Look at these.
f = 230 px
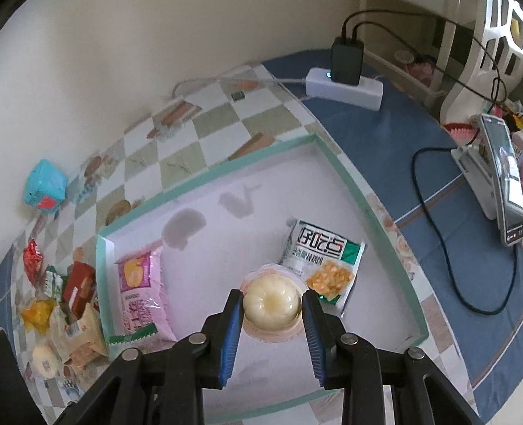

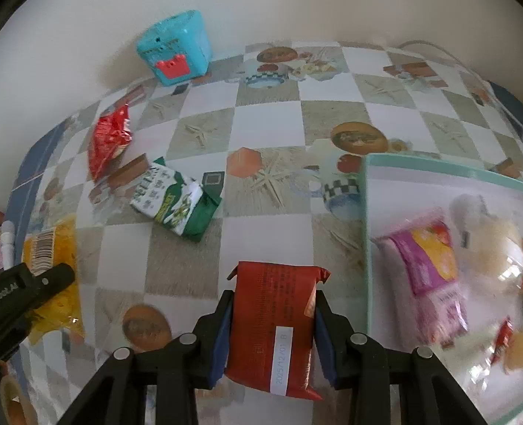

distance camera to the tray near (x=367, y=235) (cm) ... 11.8
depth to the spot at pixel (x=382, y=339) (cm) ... 11.5
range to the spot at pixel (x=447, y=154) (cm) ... 16.1
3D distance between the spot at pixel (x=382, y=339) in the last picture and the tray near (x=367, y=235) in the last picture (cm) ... 7.2
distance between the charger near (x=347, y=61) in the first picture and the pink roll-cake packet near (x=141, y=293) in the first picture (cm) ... 35.4
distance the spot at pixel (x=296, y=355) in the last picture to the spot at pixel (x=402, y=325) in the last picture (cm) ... 6.6
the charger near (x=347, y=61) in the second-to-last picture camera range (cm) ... 23.5
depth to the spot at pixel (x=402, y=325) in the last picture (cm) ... 9.8
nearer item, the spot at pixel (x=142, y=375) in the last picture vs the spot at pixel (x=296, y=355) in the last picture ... spot at pixel (x=142, y=375) in the last picture
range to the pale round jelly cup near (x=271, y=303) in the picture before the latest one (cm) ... 10.9
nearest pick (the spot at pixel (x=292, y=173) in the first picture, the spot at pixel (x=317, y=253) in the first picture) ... spot at pixel (x=317, y=253) in the first picture
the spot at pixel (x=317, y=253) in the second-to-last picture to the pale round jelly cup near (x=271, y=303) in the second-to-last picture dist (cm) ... 7.7
